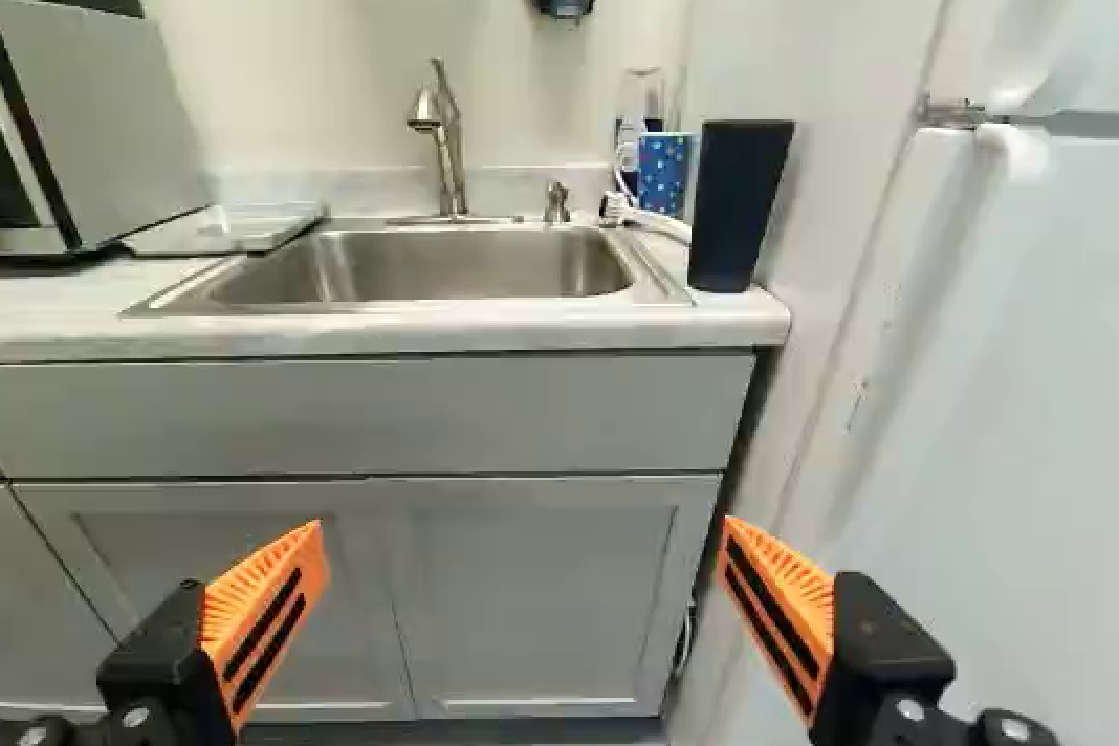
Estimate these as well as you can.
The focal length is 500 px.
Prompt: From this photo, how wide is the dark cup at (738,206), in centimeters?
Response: Approx. 7.8 centimeters.

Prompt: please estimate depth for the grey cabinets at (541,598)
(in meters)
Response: Approx. 0.729 meters.

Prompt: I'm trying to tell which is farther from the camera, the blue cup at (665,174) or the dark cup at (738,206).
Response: The blue cup.

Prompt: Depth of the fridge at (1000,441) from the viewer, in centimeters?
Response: Approx. 43.0 centimeters.

